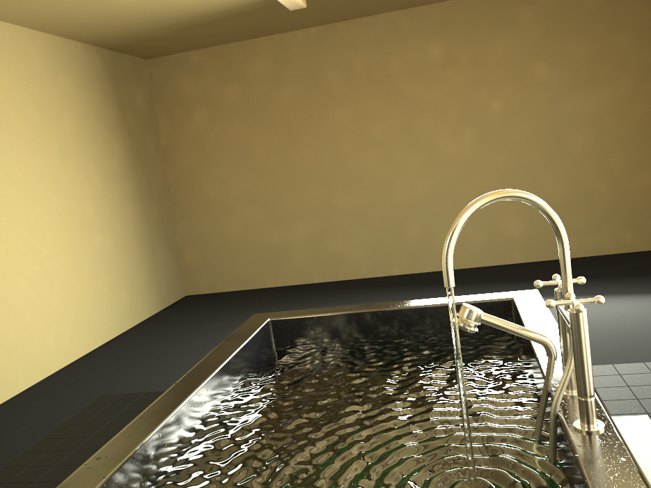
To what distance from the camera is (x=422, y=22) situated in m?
6.06

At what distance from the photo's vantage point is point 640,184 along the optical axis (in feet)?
19.4

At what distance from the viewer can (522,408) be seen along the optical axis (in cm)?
155

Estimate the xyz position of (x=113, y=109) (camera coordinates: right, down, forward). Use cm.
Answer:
(-205, -130, 591)

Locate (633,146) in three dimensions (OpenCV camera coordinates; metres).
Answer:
(2.92, -0.92, 5.87)

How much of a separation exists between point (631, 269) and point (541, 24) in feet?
7.99

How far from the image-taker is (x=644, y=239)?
5.99 m

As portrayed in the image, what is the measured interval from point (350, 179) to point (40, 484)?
4.29 meters

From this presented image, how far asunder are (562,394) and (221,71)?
5931 millimetres

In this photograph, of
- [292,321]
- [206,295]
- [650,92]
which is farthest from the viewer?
[206,295]

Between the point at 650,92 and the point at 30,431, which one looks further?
the point at 650,92

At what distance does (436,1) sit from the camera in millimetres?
5912

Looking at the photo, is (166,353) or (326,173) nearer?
(166,353)

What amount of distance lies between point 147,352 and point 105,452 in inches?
146

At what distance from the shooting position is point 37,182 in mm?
4735

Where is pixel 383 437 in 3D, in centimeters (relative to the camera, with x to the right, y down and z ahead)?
(14, 46, 149)

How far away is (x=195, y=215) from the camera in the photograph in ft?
22.5

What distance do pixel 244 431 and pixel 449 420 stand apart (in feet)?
1.75

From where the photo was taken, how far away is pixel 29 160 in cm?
466

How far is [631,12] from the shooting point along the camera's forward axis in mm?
5684

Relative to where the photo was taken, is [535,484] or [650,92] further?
[650,92]

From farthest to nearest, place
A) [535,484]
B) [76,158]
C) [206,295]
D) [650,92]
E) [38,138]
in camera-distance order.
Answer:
[206,295], [650,92], [76,158], [38,138], [535,484]

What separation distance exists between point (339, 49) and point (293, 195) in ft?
5.22
